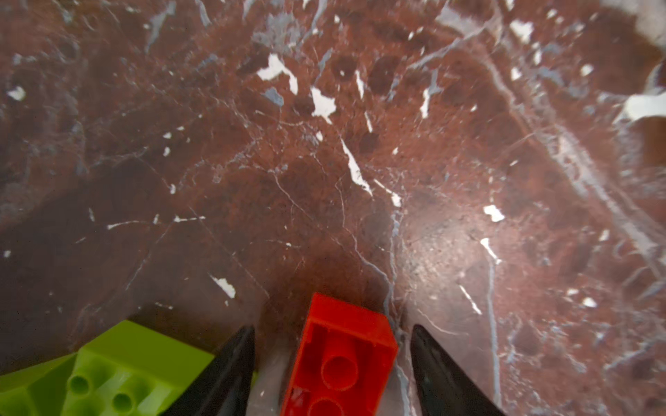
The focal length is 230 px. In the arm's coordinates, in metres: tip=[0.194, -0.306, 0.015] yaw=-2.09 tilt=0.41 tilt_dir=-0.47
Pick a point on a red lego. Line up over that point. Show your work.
Red lego: pixel (348, 350)
Going straight down, the gripper lands at: (329, 342)
Offset right in the image ≈ 0.007 m
Offset up in the image ≈ 0.003 m
Image right, in the arm's axes = (cos(yaw), sin(yaw)) = (cos(-2.09), sin(-2.09)) = (-0.496, -0.868)
Image up, in the arm's axes = (-sin(yaw), cos(yaw)) = (0.868, -0.496)
Move = offset right * image right + offset up * image up = 0.007 * (-0.496, -0.868) + 0.003 * (0.868, -0.496) = (-0.001, -0.008) m
Goal = tip + move = (0.194, -0.306) + (-0.001, -0.008) = (0.193, -0.314) m
Length of the move = sqrt((-0.001)^2 + (-0.008)^2) = 0.008 m
Lined up already (within 0.02 m)? 0.008 < 0.02, so yes
